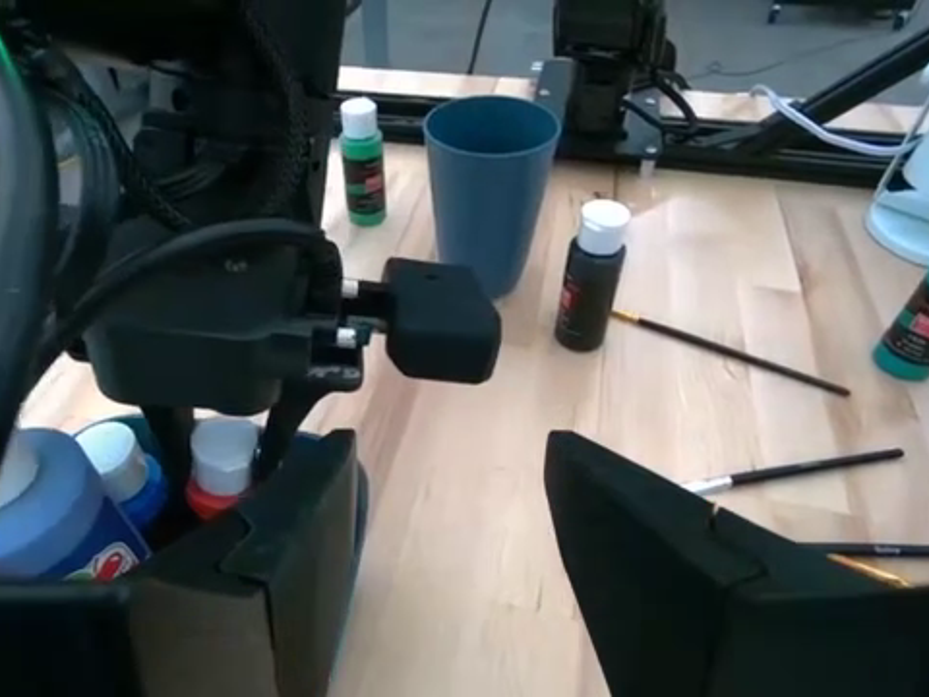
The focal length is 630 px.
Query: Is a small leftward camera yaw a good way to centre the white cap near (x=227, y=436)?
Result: yes
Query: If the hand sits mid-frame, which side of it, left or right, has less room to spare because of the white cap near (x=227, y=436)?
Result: left
